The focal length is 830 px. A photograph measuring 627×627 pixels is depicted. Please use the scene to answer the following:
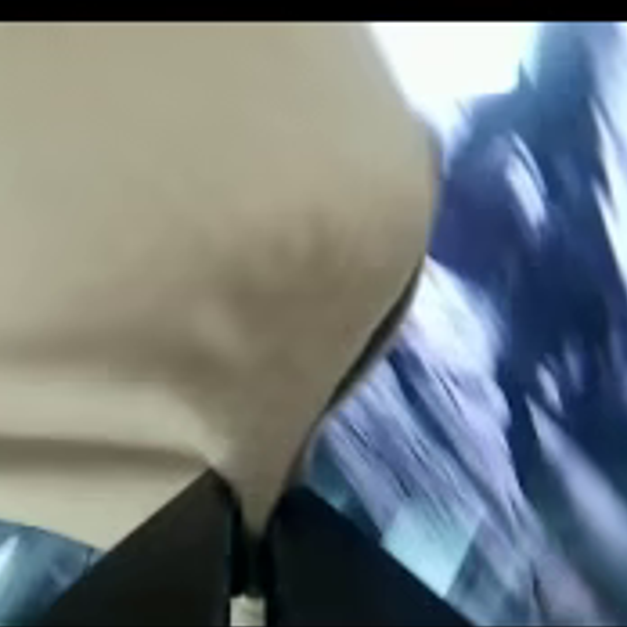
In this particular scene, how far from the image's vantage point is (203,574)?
125mm

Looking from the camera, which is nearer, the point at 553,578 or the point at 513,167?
the point at 513,167

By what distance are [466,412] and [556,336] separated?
37 mm

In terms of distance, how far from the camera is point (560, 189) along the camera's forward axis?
0.601ft

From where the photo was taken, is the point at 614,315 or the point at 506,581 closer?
the point at 614,315

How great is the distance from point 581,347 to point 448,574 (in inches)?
3.97

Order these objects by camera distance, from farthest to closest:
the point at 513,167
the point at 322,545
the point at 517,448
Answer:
the point at 517,448
the point at 513,167
the point at 322,545

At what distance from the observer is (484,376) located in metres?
0.22

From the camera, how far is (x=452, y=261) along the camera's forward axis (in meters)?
0.21

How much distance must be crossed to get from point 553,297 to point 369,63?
7.0cm

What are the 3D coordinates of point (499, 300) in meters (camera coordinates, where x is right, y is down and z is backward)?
(0.045, -0.003, -0.207)

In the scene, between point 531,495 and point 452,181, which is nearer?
point 452,181

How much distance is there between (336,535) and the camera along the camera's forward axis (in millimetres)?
147

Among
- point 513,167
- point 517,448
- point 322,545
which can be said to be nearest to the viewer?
point 322,545

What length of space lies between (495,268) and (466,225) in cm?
1.3

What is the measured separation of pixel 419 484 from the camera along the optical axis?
254mm

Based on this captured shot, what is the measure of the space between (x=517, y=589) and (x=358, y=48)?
17.2cm

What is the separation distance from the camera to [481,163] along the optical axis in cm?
18.8

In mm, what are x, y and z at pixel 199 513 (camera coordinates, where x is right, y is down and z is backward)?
(-21, 37, -151)

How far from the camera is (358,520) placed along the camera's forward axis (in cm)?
27.5

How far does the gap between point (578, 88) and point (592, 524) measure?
122 millimetres

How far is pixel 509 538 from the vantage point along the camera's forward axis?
249mm

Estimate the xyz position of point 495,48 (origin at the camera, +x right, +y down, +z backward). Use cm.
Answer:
(3.5, -5.2, -17.1)
